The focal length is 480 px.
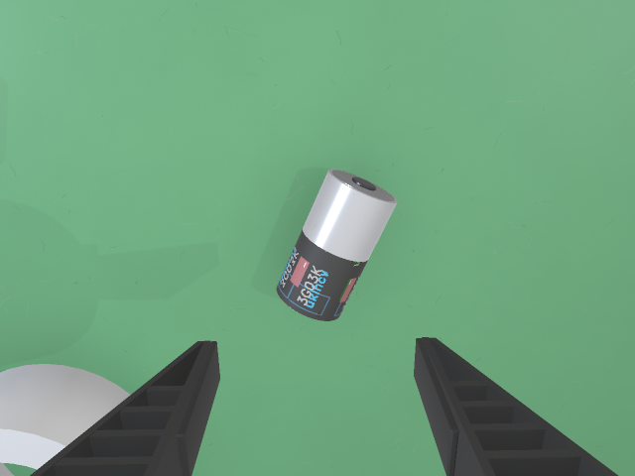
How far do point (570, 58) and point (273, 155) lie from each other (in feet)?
0.445

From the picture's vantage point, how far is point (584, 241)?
23.7 cm

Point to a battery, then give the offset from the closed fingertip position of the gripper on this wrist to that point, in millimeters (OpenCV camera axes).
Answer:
(334,245), offset (7, -28, 78)

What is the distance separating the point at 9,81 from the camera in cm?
20.8

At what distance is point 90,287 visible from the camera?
0.242 meters

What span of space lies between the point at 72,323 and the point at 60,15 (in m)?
0.147

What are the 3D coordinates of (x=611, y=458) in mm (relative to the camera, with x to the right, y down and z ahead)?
(175, 131, 286)

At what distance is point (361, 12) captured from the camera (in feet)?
0.657

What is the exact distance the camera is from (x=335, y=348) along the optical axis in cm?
25.7

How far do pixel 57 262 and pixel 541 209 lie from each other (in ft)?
0.779

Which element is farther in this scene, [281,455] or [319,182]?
[281,455]

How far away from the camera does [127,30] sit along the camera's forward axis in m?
0.201

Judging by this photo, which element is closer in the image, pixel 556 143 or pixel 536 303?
pixel 556 143

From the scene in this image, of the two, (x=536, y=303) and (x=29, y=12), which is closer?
(x=29, y=12)

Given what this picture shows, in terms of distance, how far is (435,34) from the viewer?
20.4 cm

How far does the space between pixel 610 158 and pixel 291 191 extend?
149 millimetres

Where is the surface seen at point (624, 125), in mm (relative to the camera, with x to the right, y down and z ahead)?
(139, -51, 218)

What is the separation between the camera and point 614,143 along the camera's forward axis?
0.221m
